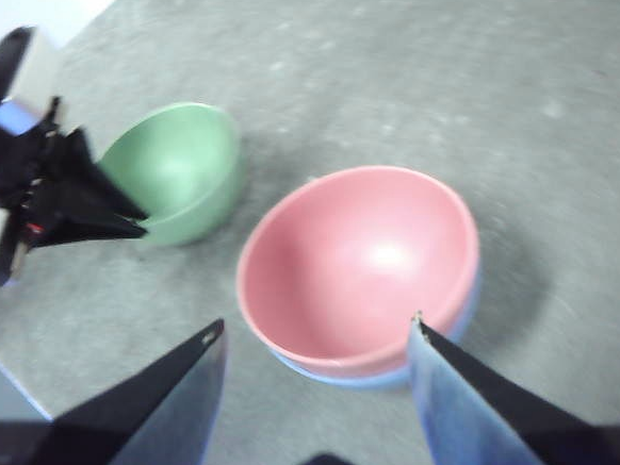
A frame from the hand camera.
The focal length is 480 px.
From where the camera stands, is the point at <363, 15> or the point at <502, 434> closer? point at <502, 434>
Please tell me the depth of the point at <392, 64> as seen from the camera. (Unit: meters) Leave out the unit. 0.521
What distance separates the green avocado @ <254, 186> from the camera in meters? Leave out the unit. Green avocado not found
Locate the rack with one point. Not in this picture
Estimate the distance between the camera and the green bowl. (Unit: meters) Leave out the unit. 0.516
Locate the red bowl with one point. <363, 262>
